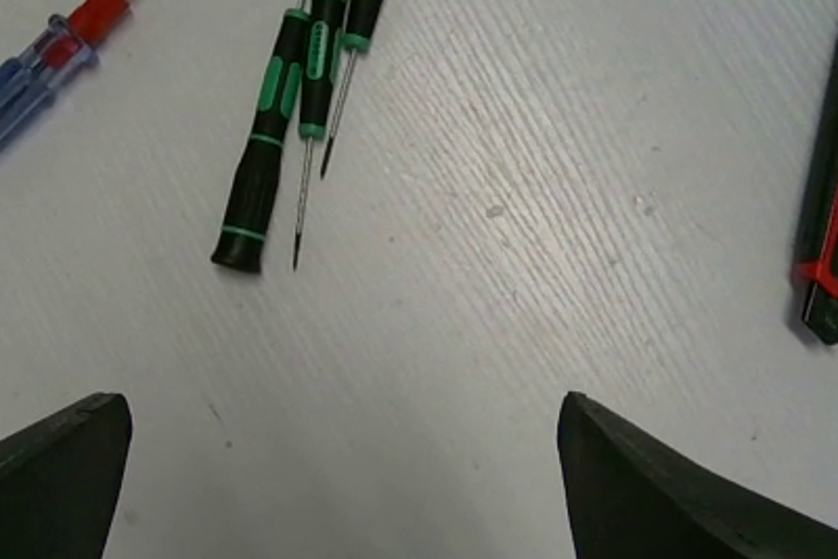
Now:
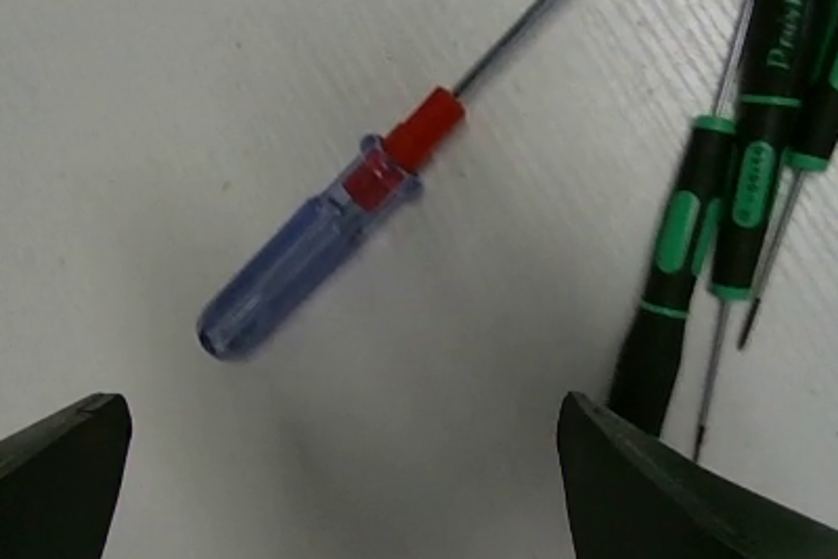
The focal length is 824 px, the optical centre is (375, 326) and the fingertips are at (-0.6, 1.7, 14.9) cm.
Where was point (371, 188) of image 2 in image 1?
[57, 52]
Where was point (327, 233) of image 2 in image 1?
[19, 84]
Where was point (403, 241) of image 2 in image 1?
[84, 106]
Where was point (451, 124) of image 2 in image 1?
[119, 14]
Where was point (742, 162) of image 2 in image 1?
[310, 36]
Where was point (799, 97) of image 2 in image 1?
out of view
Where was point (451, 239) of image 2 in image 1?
[121, 104]
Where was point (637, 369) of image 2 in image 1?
[244, 177]
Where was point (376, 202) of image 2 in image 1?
[61, 63]
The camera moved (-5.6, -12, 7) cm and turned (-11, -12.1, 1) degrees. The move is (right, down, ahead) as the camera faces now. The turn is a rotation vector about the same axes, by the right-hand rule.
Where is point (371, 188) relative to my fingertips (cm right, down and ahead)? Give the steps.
In image 1: (57, 52)
Lens distortion: small
Without the rotation = (57, 52) rotated by (11, 12.1, -1) degrees = (221, -111)
Disparity in y = -111 - 188 = -299 px
Pixels from centre = -111 - 326 = -437 px
Depth = (focal length * move down - pixels from centre * move ahead) / disparity = (824 * (-12) - (-437) * 7) / (-299) = (-9888 - (-3059)) / (-299) = -6829 / (-299) = 22.8 cm
Right of the camera = (x - centre x) * depth / focal length = (371 - 375) * 22.8 / 824 = -0.1 cm
Down from the camera = (y - centre y) * depth / focal length = (188 - 326) * 22.8 / 824 = -3.8 cm
From the fingertips = (right, down, depth) - fingertips = (-0.1, -3.8, 22.8) - (-0.6, 1.7, 14.9) = (0.5, -5.5, 7.9) cm
Would the fingertips close on that exact spot? no
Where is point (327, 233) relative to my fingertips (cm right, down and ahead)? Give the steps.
In image 1: (19, 84)
Lens distortion: small
Without the rotation = (19, 84) rotated by (11, 12.1, -1) degrees = (187, -72)
Disparity in y = -72 - 233 = -305 px
Pixels from centre = -72 - 326 = -398 px
Depth = (focal length * move down - pixels from centre * move ahead) / disparity = (824 * (-12) - (-398) * 7) / (-305) = (-9888 - (-2786)) / (-305) = -7102 / (-305) = 23.3 cm
Right of the camera = (x - centre x) * depth / focal length = (327 - 375) * 23.3 / 824 = -1.4 cm
Down from the camera = (y - centre y) * depth / focal length = (233 - 326) * 23.3 / 824 = -2.6 cm
From the fingertips = (right, down, depth) - fingertips = (-1.4, -2.6, 23.3) - (-0.6, 1.7, 14.9) = (-0.8, -4.3, 8.4) cm
Would the fingertips close on that exact spot? no
